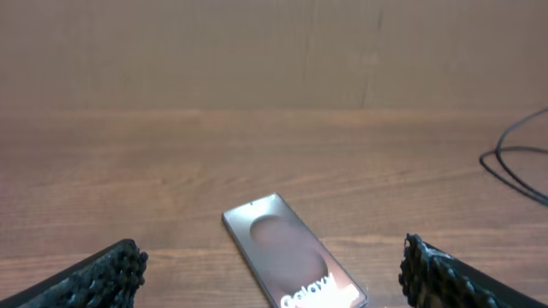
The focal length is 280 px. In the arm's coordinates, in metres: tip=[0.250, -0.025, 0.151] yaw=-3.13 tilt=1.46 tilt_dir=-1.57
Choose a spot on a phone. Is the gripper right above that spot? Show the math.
Phone: at (305, 281)
Where the gripper would land: below the picture
Gap right in the picture ≈ 0.041 m
Gap up in the picture ≈ 0.095 m
Picture right, in the arm's axes = (cos(yaw), sin(yaw)) = (cos(-3.13), sin(-3.13)) = (-1.000, -0.012)
Picture up, in the arm's axes = (-sin(yaw), cos(yaw)) = (0.012, -1.000)
Move = gap right · picture right + gap up · picture up = 0.041 · (-1.000, -0.012) + 0.095 · (0.012, -1.000) = (-0.040, -0.095) m
Target = tip + move = (0.250, -0.025) + (-0.040, -0.095) = (0.210, -0.120) m
Distance to move = √((-0.040)² + (-0.095)²) = 0.103 m
Lined up (within 0.02 m)? 0.103 ≥ 0.02, so no
